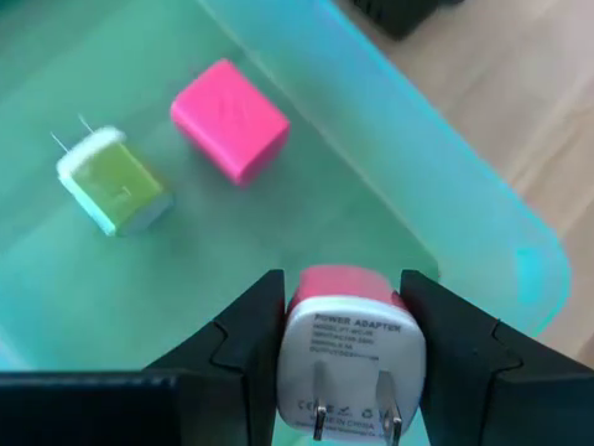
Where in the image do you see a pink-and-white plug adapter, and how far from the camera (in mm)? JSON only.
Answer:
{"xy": [345, 353], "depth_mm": 77}

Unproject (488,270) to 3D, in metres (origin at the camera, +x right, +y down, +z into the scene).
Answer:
(0.098, 0.025, 0.204)

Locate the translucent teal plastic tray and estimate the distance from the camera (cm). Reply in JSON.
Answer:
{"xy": [485, 236], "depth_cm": 20.8}

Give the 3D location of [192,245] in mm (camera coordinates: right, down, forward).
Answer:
(-49, 11, 190)

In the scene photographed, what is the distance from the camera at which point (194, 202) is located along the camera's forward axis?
0.194m

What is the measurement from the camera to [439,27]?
0.227m

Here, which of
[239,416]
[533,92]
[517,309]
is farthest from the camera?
[533,92]

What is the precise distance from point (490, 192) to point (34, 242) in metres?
0.226

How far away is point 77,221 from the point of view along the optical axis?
18.6 centimetres

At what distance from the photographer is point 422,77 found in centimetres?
22.0

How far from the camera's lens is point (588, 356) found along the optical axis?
0.202 metres

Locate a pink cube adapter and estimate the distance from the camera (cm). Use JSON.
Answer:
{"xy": [230, 120], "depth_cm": 17.0}

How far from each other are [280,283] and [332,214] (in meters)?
0.108

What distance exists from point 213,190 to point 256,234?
3.0 cm

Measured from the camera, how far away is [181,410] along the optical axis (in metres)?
0.038

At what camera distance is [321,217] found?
7.85 inches

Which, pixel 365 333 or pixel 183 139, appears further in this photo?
pixel 183 139

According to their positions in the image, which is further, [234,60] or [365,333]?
[234,60]

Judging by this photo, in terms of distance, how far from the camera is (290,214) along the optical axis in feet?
0.650

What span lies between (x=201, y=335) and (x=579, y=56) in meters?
0.273

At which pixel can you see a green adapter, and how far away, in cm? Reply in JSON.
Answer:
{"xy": [115, 183], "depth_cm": 16.2}
